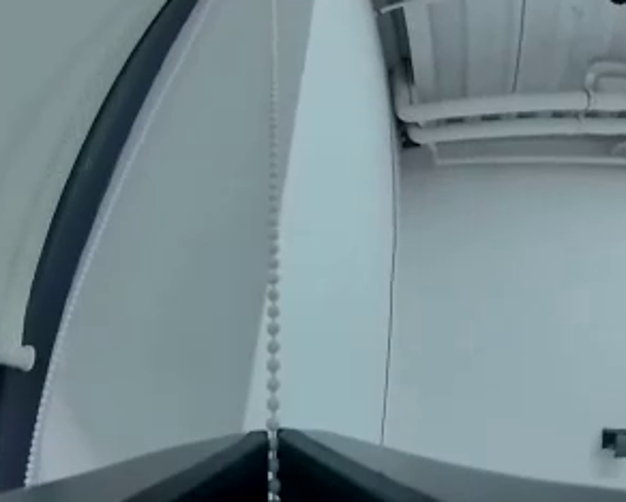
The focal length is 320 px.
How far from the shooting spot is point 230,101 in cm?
30.0

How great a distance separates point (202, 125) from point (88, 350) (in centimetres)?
23.5

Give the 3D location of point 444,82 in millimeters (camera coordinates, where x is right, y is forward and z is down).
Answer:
(809, 1824, -1021)

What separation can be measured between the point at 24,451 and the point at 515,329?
6.114 ft

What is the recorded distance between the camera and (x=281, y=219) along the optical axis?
219mm

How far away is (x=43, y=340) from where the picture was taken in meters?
0.239

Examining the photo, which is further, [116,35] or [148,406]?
[116,35]

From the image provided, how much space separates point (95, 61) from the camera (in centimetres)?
32.5

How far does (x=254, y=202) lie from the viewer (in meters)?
0.233

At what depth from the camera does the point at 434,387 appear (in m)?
1.495

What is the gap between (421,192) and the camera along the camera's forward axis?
197.7 cm

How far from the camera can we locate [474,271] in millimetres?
1691

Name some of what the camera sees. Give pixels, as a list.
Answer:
- beads (273,374)

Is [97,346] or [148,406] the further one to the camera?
[97,346]

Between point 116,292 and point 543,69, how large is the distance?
7.642 ft

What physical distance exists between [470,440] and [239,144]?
5.494 feet

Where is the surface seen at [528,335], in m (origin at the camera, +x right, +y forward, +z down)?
(1.103, 1.479, 0.410)

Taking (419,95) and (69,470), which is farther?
(419,95)
